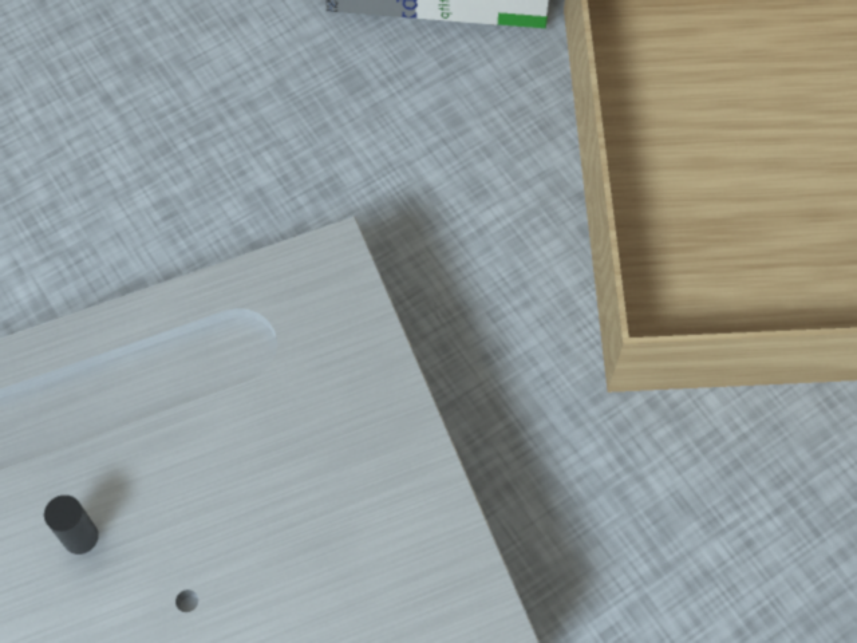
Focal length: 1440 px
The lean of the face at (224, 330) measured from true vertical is 90°.
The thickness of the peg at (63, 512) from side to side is 0.4 in.
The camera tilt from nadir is 25°.
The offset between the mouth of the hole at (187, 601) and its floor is 0.3 in.
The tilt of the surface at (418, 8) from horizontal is 74°.
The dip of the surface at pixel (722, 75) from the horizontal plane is 0°.
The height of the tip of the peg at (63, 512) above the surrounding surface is 0.9 in.
